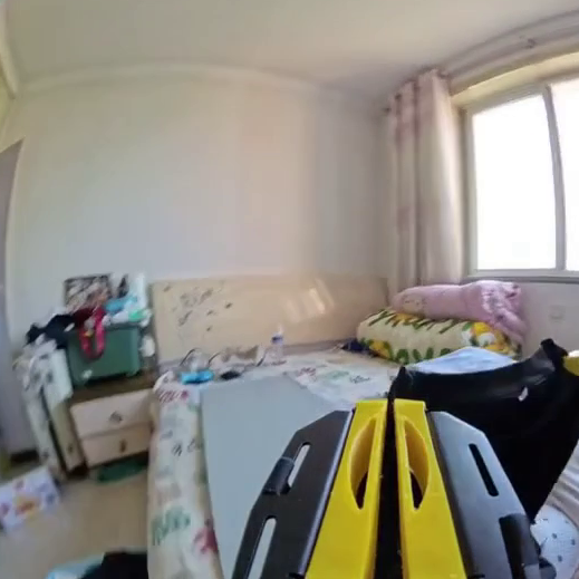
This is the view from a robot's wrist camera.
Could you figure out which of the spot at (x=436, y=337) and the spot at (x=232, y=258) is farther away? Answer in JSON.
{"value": "spot at (x=232, y=258)"}
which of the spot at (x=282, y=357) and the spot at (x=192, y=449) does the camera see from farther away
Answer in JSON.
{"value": "spot at (x=282, y=357)"}
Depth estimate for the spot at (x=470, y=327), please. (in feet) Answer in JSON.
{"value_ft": 5.3}
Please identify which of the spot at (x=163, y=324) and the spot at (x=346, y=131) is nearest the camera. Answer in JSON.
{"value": "spot at (x=163, y=324)"}
